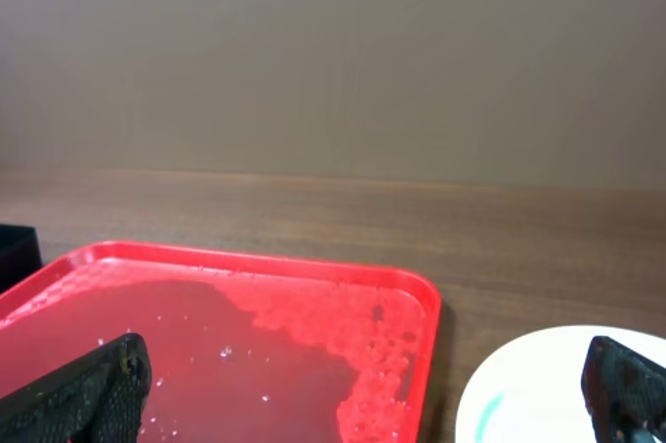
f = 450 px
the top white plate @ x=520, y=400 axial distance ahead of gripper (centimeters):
14
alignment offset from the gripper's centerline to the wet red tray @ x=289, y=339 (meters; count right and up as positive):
[-0.06, -0.19]
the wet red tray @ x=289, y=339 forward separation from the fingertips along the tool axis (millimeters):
208
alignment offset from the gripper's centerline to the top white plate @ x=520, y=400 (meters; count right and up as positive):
[+0.10, -0.17]
